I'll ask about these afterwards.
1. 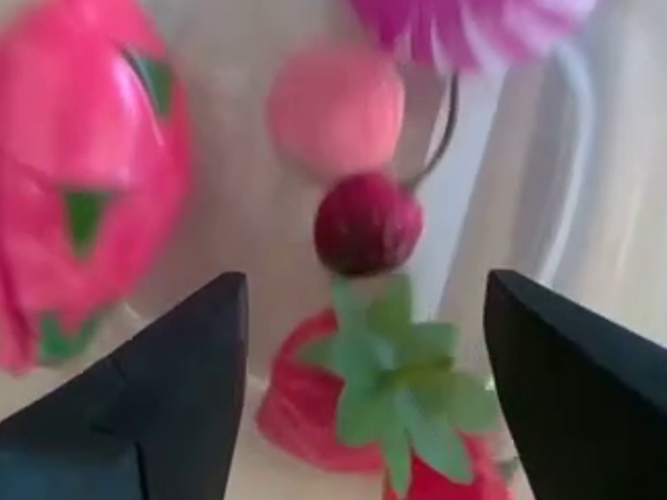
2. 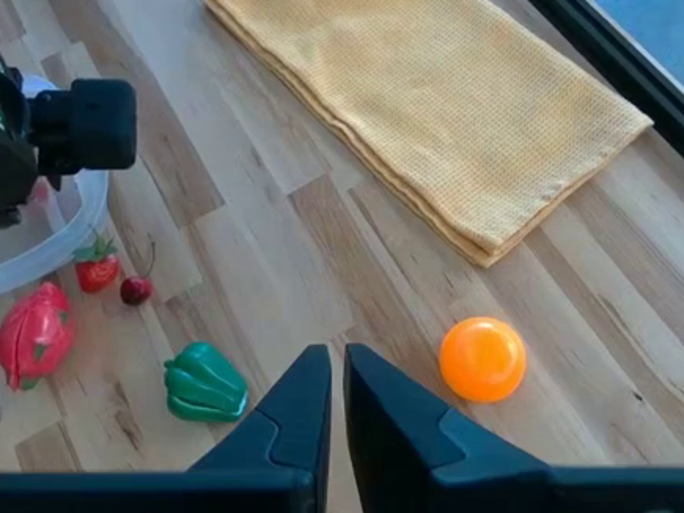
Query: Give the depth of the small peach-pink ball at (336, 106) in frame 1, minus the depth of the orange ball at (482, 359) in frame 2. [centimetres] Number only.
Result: -18.1
